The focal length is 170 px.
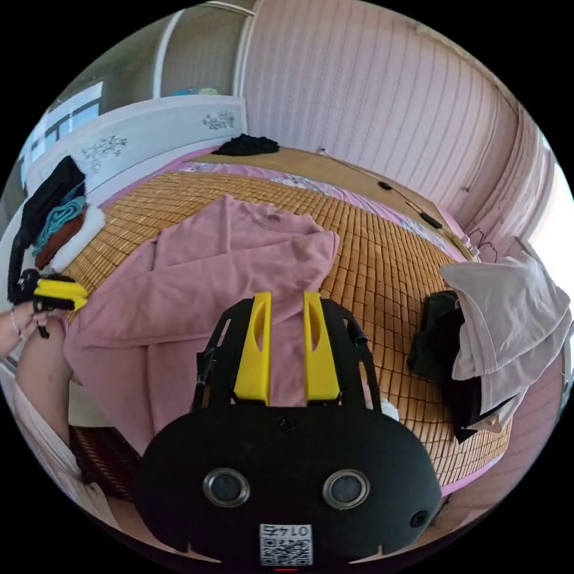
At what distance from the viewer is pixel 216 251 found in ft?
1.14

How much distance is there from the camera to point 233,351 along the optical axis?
7.5cm

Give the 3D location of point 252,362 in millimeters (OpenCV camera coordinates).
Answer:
(-16, 31, 70)

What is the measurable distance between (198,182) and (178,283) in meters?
0.61

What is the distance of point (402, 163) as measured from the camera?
3.466 ft

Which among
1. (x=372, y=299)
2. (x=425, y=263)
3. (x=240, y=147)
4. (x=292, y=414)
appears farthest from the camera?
(x=240, y=147)

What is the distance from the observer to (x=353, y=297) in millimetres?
343

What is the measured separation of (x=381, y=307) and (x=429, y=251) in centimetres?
47.1

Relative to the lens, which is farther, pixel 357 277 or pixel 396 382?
pixel 357 277

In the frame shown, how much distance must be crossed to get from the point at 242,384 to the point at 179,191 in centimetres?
80.5

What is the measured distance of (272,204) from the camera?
475mm

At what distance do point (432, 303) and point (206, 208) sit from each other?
0.68 m

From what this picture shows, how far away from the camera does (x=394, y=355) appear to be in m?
0.27

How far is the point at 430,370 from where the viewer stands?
236mm

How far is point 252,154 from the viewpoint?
39.29 inches

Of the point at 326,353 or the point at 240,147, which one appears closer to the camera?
the point at 326,353

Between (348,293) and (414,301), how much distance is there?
0.20 metres

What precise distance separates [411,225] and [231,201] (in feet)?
2.58

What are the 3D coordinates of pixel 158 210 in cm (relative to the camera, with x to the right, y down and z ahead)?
(-46.3, -29.5, 45.5)

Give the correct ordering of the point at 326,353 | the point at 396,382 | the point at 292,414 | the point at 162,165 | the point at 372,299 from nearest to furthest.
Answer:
the point at 292,414
the point at 326,353
the point at 396,382
the point at 372,299
the point at 162,165

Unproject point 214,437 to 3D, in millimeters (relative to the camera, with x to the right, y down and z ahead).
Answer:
(-23, 45, 38)

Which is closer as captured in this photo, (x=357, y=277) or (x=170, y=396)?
(x=170, y=396)

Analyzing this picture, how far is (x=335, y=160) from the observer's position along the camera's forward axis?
119.6 cm
